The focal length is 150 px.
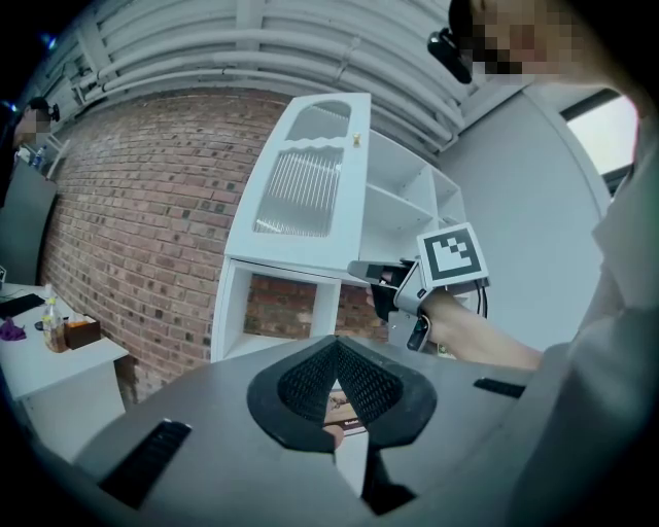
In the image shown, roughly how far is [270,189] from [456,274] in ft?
1.376

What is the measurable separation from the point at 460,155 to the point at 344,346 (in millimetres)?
1774

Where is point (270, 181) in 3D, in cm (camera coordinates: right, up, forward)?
(-16.2, 20.9, 36.7)

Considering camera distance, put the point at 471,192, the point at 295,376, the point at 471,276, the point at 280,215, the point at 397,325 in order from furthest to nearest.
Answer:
the point at 471,192
the point at 280,215
the point at 397,325
the point at 471,276
the point at 295,376

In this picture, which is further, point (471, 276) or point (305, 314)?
point (305, 314)

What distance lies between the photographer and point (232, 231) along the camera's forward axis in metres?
0.321

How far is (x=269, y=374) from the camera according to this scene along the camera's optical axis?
59 mm

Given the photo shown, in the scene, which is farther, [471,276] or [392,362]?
[471,276]

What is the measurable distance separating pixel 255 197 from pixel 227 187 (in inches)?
17.57

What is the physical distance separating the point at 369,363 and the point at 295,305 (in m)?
0.610

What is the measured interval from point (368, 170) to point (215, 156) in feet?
2.684

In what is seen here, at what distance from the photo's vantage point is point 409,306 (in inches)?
6.25

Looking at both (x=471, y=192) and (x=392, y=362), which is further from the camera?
(x=471, y=192)

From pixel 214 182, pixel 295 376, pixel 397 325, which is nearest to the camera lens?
pixel 295 376

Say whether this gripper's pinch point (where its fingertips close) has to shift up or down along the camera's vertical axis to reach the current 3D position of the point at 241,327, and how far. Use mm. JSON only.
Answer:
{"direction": "down", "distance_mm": 184}

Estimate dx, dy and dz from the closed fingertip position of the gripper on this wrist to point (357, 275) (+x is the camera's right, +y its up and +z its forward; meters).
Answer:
(0.031, 0.032, 0.120)

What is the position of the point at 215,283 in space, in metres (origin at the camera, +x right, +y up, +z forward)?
(-0.483, -0.094, 0.555)

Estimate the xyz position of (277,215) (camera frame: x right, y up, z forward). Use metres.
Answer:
(-0.136, 0.114, 0.369)

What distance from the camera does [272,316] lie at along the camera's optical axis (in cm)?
60.7

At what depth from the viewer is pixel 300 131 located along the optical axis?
41.8cm

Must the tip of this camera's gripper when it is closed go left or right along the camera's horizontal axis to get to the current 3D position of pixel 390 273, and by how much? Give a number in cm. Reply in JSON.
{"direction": "right", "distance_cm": 6.9}

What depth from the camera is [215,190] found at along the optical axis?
594 mm

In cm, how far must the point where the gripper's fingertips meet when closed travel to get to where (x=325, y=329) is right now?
31.9

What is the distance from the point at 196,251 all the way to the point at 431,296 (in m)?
0.800

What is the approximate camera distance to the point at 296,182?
0.393m

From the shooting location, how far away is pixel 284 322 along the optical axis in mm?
618

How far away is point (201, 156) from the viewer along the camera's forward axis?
58.0 cm
